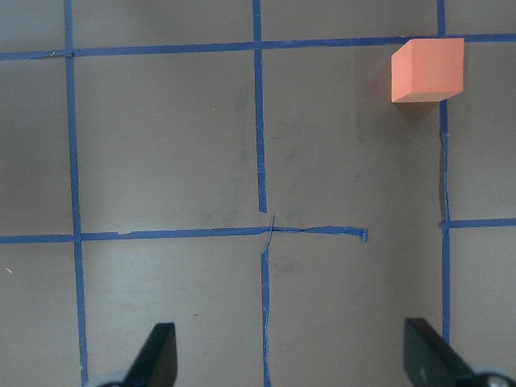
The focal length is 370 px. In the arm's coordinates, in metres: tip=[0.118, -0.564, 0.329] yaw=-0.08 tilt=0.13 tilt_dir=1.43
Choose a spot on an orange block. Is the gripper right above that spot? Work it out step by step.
Orange block: at (427, 64)
Where the gripper would land: (269, 244)
Offset right in the picture ≈ 0.182 m
Offset up in the picture ≈ 0.207 m
Picture right, in the arm's axes = (cos(yaw), sin(yaw)) = (cos(-0.08), sin(-0.08)) = (0.997, -0.080)
Picture up, in the arm's axes = (-sin(yaw), cos(yaw)) = (0.080, 0.997)
Move = offset right × picture right + offset up × picture up = 0.182 × (0.997, -0.080) + 0.207 × (0.080, 0.997) = (0.198, 0.192) m
Target = tip + move = (0.118, -0.564) + (0.198, 0.192) = (0.316, -0.372) m
Distance to move = √(0.198² + 0.192²) = 0.276 m
Lined up (within 0.02 m)? 0.276 ≥ 0.02, so no
